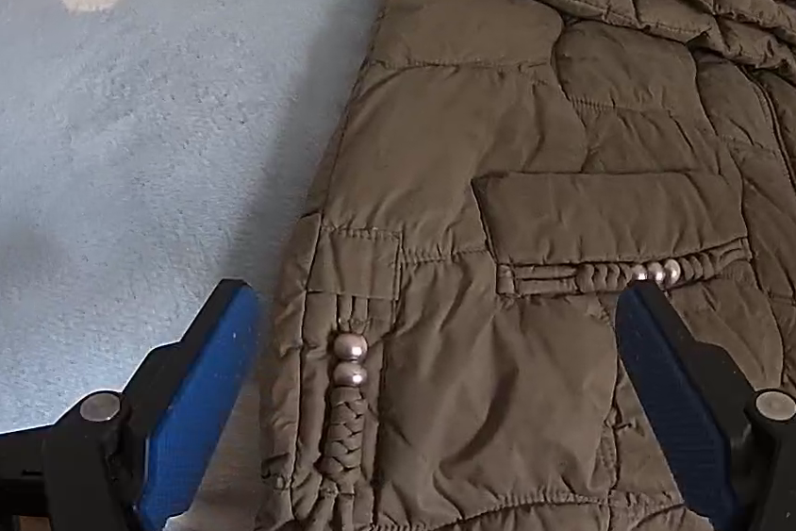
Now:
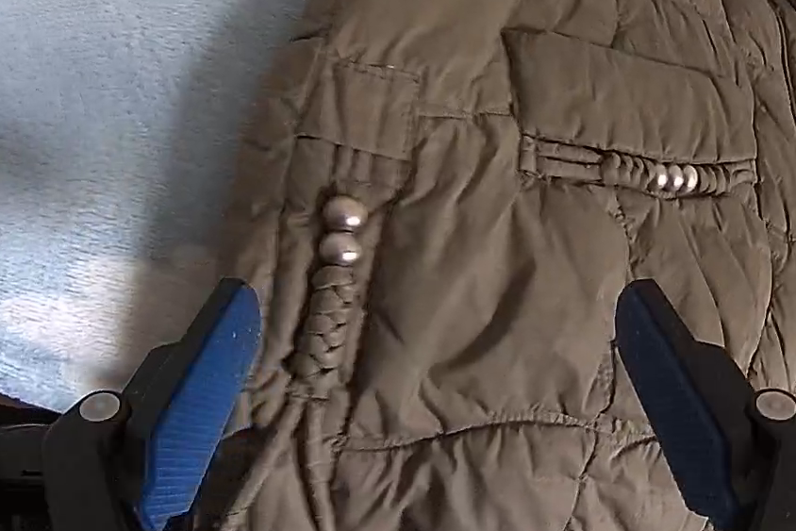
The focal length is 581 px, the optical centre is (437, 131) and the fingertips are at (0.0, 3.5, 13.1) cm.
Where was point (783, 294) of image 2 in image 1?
out of view
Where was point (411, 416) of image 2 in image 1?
[428, 503]
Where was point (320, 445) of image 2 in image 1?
out of view
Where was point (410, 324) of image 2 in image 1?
[414, 428]
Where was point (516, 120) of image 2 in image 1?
[491, 252]
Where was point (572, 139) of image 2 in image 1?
[545, 259]
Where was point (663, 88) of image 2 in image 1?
[633, 196]
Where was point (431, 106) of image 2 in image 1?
[412, 254]
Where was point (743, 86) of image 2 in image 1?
[726, 171]
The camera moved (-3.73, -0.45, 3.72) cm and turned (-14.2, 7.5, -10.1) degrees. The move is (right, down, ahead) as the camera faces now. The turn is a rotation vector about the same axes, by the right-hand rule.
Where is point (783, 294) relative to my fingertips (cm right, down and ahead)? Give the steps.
Same point in image 1: out of view, so can't triangulate
Estimated depth: about 22.6 cm
Right of the camera: about 15.9 cm
Down from the camera: about 7.5 cm
From the fingertips = (right, down, depth) - fingertips = (15.9, 7.5, 22.6) - (0.0, 3.5, 13.1) = (15.9, 4.0, 9.5) cm
Between the fingers? no
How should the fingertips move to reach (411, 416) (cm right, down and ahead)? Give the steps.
Same point in image 1: (428, 503)
Lens distortion: too large to triangulate
Estimated depth: about 15.2 cm
Right of the camera: about -0.8 cm
Down from the camera: about 8.2 cm
From the fingertips = (right, down, depth) - fingertips = (-0.8, 8.2, 15.2) - (0.0, 3.5, 13.1) = (-0.8, 4.7, 2.1) cm
Between the fingers? no
